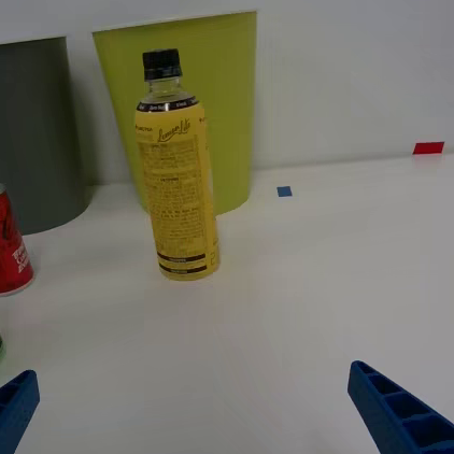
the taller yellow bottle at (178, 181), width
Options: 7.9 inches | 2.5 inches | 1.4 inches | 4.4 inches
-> 2.5 inches
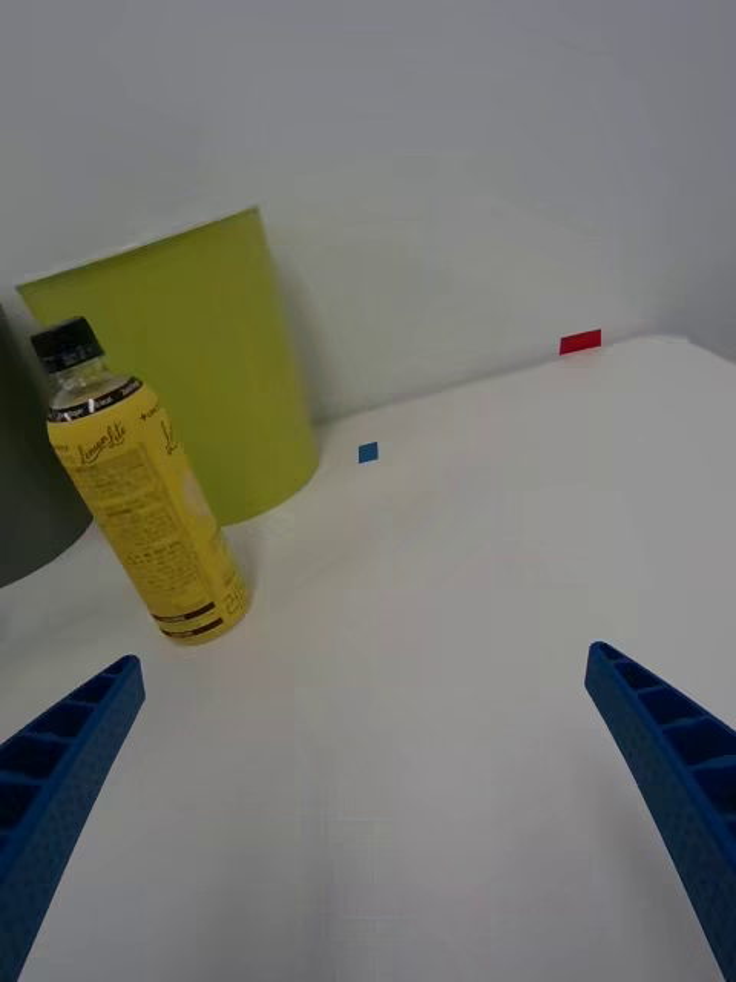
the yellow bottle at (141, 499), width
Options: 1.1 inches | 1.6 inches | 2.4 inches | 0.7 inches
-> 2.4 inches
